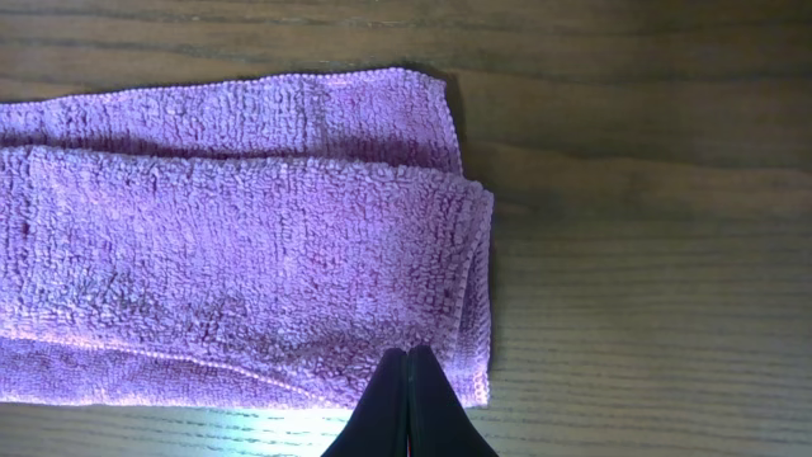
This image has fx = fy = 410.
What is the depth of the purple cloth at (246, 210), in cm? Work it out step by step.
True size ≈ 12.0 cm
Opposite edges: (246, 83), (246, 406)
Size in the image = 406 - 83 = 323 px
Depth = focal length * true size / size in the image = 410 * 12.0 / 323 = 15.2 cm
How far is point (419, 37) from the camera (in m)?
0.151
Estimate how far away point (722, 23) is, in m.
0.140
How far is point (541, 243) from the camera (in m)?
0.149
